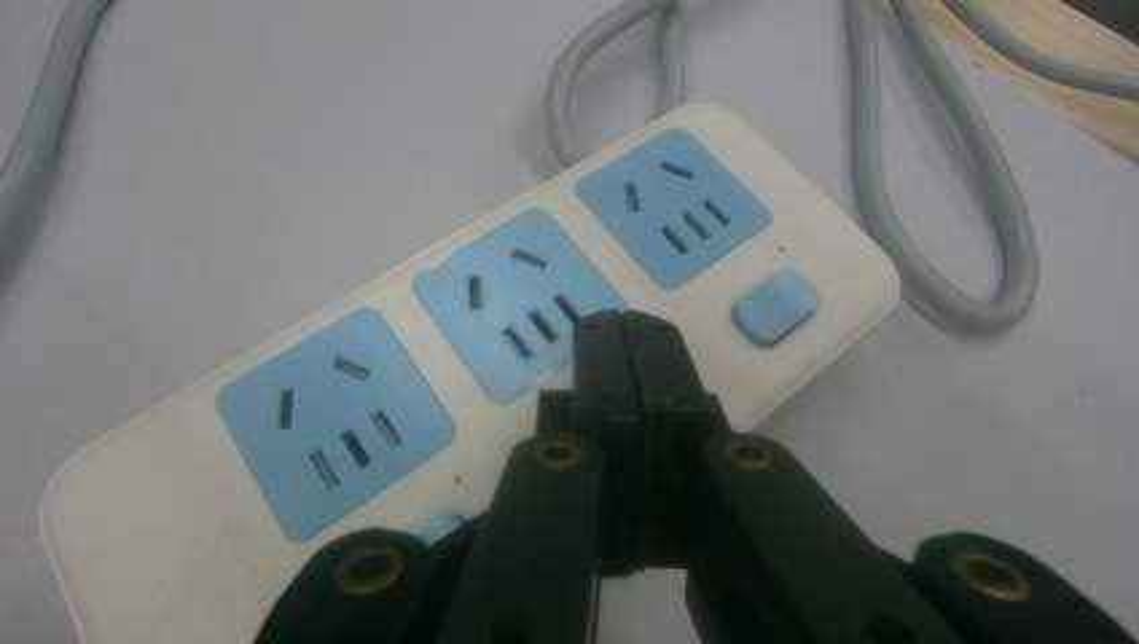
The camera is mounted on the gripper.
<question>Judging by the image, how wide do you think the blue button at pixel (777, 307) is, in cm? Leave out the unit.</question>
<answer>1.2</answer>
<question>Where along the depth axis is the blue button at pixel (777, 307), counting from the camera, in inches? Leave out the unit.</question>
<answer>4.8</answer>
